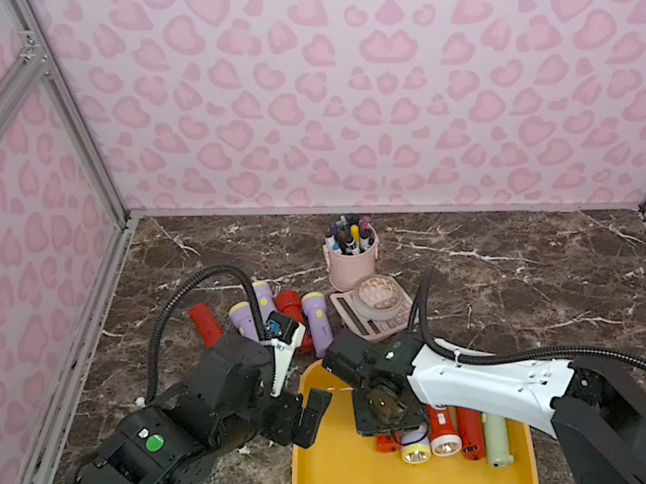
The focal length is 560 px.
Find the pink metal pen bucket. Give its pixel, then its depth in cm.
(348, 274), 107.4 cm
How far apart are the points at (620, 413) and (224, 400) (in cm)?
38.3
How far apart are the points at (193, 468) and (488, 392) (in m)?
0.29
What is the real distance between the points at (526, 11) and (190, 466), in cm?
86.3
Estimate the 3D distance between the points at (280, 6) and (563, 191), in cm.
72.0
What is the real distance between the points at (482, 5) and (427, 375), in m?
0.66
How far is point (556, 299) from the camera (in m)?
1.08
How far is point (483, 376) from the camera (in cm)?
57.2
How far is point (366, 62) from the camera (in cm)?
100.5
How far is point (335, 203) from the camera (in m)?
1.26
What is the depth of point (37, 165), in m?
0.98
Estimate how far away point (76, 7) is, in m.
0.92
